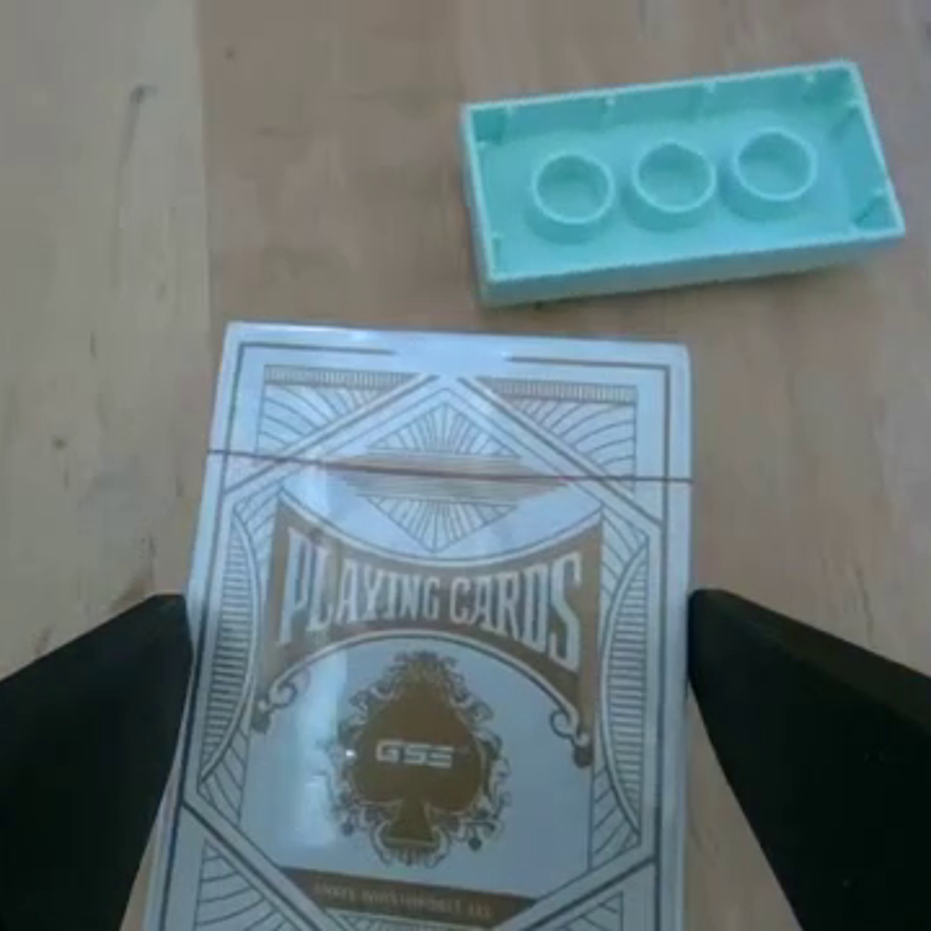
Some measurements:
**Question:** Tell me whether the mint brick is left or right of the end effector.
**Answer:** right

**Question:** Starting from the current fingertip position, how should the arm move in the gripper frame to reach the white playing-card deck in inches?
**Answer:** left by 0.0 inches / down by 0.1 inches / back by 0.1 inches

**Question:** End effector frame, image vertical: up or down toward the mint brick?
**Answer:** up

**Question:** remaining end effector advance to the mint brick in inches?
**Answer:** approx. 1.8 inches

